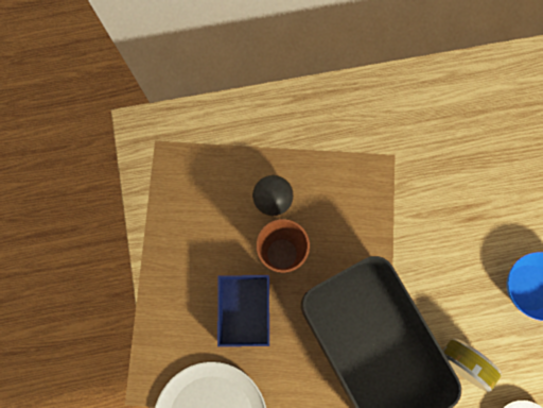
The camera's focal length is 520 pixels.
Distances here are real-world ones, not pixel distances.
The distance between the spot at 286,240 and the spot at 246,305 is 4.9 in.
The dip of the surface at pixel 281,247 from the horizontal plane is 1°.
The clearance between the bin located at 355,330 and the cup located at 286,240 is 1.5 in.
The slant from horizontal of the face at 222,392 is 0°.
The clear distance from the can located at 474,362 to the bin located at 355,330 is 0.2 in.
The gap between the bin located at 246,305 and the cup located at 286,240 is 0.4 in.
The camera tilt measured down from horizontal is 78°.
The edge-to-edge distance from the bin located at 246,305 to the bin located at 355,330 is 2.0 in.
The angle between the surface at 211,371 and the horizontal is 22°.
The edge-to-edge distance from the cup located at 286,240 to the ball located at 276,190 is 1.1 in.
